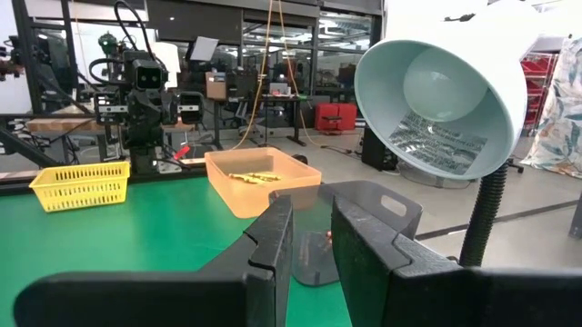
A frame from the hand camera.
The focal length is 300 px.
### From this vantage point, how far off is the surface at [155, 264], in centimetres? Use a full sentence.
The z-distance from the camera to the surface at [155, 264] is 39.3 centimeters.

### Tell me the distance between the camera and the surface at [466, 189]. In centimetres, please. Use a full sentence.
The surface at [466, 189] is at a depth of 308.0 centimeters.

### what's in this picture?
A gripper's view over a green table with a few plastic containers on it, a lamp at the right, and a workshop-like room behind.

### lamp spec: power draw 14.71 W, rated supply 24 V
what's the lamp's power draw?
The lamp's power draw is 14.71 W.

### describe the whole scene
Two dark gripper fingers reach in over a green work surface holding a yellow basket, a peach-orange bin and a dark grey bin. A pale lamp on a black flexible neck stands at the right, and black robotic equipment is at the left. Behind is an indoor workspace with desks, hanging cables and glass partitions.

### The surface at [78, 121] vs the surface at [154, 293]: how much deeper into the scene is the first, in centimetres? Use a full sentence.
Taking the surface at [154, 293] as the reference, the surface at [78, 121] is farther away by 146.0 centimeters.

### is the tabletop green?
Yes, it's green.

